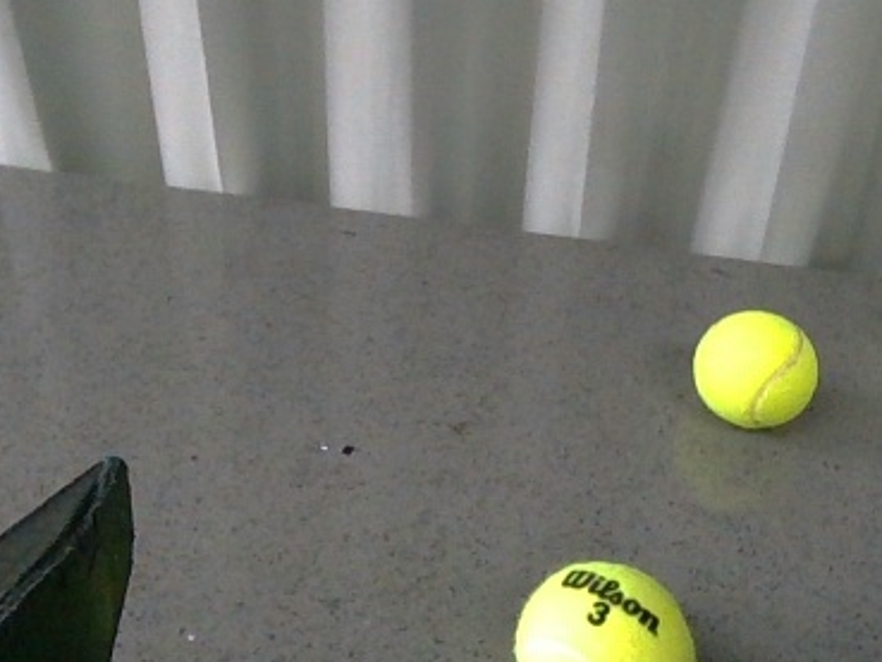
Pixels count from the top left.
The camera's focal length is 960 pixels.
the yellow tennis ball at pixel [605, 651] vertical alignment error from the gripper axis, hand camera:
21.2 centimetres down.
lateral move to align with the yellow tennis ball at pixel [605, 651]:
5.6 centimetres to the right.
